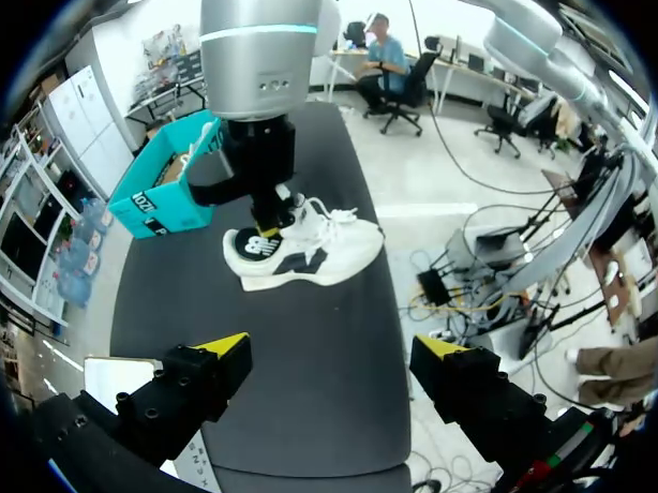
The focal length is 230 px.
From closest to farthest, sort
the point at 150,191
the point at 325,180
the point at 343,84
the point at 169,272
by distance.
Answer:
the point at 150,191
the point at 169,272
the point at 325,180
the point at 343,84

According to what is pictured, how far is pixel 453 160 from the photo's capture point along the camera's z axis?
1.761 meters

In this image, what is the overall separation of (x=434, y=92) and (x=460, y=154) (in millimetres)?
1589

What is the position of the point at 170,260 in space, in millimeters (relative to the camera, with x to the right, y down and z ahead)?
(-388, 33, 457)

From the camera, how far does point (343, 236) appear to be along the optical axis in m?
0.394

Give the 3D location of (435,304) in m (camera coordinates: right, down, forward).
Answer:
(0.520, 0.284, 0.993)

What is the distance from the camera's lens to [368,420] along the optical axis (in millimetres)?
287

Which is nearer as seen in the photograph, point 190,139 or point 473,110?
point 190,139

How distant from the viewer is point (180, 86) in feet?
5.803

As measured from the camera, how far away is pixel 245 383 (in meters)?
0.324

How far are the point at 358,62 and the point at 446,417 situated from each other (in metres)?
3.448

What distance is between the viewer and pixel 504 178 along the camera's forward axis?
173.1 centimetres

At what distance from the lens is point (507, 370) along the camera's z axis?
2.034 feet

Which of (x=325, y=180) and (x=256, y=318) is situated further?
(x=325, y=180)

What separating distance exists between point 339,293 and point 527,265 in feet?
2.917

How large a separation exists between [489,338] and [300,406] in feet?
2.744

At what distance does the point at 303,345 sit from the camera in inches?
14.23

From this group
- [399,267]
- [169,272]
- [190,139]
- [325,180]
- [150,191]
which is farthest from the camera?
[399,267]

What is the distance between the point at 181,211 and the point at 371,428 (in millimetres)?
583

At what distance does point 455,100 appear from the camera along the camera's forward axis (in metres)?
2.779

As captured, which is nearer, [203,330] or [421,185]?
[203,330]

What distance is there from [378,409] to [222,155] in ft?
1.384

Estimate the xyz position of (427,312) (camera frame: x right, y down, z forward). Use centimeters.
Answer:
(47.5, 31.8, 99.2)
